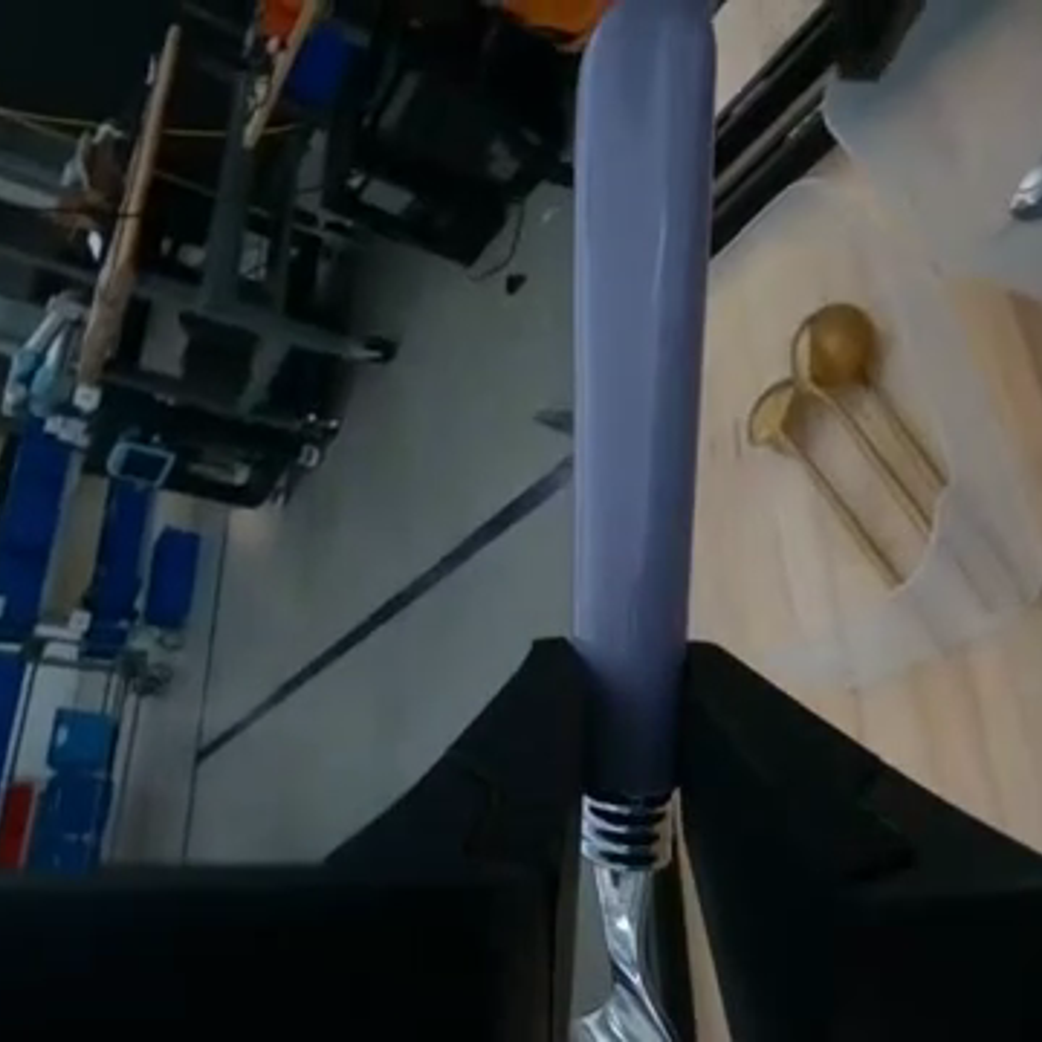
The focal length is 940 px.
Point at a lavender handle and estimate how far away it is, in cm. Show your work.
Pixel: (649, 68)
Endpoints: (576, 395), (695, 399)
Size in pixels = √((695 - 576)² + (399 - 395)²) = 119 px
True size ≈ 1.2 cm
Distance = focal length × true size / size in pixels = 940 × 1.2 / 119 = 9.5 cm
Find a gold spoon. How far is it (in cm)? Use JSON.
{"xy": [771, 415], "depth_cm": 48.0}
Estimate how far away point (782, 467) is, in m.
0.48
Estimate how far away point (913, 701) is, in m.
0.39
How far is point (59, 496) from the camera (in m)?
5.54
